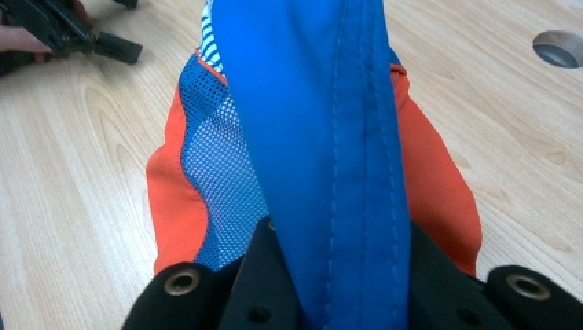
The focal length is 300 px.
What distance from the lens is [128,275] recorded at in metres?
0.23

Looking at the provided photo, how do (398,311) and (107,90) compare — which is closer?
(398,311)

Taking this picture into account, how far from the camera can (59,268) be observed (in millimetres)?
231

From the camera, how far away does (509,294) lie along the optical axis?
0.06 meters

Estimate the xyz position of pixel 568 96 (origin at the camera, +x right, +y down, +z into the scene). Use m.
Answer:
(0.245, -0.060, 0.261)

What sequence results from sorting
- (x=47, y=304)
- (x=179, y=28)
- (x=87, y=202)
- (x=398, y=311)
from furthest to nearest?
(x=179, y=28) > (x=87, y=202) > (x=47, y=304) > (x=398, y=311)

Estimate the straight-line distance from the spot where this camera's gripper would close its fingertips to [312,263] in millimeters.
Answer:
49

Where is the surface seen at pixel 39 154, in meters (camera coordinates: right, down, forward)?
(-0.238, -0.010, 0.280)

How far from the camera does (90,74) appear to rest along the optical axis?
12.61 inches

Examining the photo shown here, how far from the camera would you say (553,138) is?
245 millimetres

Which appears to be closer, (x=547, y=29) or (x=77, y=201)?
(x=77, y=201)

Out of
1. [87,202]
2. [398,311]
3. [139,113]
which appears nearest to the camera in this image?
[398,311]

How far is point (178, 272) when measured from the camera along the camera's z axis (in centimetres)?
6.6

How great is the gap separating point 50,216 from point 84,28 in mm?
173

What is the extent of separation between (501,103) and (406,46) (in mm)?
104

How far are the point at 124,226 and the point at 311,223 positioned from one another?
227mm

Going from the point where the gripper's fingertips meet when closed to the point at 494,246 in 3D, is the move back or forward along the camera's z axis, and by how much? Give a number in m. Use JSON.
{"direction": "forward", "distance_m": 0.101}

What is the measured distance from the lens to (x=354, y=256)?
2.52 inches

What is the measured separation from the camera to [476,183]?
0.23 metres

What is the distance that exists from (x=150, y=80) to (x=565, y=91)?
0.39 metres

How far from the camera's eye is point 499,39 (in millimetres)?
295

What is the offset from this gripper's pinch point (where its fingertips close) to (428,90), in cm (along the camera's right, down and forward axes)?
(11.9, -7.9, 16.4)

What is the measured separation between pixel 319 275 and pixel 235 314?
1.9 centimetres

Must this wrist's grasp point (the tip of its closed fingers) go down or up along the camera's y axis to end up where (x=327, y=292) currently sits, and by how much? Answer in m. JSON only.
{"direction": "down", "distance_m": 0.019}

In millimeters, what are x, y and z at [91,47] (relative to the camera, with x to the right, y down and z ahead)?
(-190, -113, 283)

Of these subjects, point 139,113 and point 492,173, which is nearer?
point 492,173

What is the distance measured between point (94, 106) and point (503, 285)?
13.83 inches
